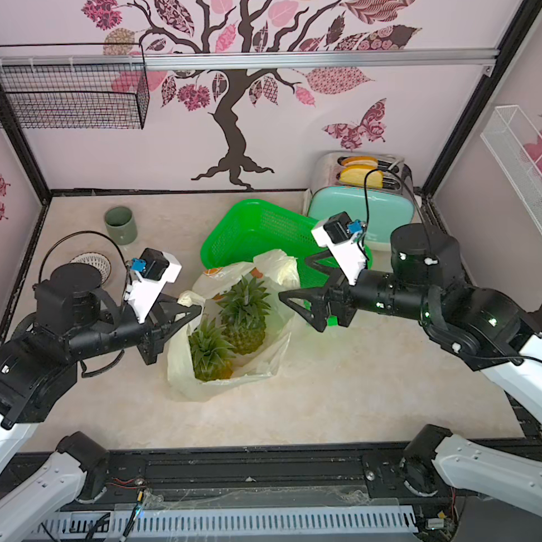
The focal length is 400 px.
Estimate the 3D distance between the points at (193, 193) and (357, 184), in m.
0.48
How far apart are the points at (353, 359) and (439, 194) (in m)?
0.64
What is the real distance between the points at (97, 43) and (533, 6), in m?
0.93
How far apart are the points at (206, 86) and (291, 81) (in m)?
0.21
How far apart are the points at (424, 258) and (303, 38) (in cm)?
66.8
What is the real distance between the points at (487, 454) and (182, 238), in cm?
79.3
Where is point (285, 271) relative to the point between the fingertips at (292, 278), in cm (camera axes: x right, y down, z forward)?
-1.6, -1.5, -3.5
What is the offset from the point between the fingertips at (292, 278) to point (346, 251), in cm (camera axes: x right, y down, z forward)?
5.1, -4.8, -10.5
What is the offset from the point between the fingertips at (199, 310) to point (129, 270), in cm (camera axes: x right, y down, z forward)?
-8.1, -7.1, -10.4
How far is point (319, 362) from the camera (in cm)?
90.4
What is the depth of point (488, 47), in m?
0.95
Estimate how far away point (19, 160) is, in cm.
113.1
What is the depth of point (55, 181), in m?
1.29
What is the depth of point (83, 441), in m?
0.68
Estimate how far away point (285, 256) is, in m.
0.61
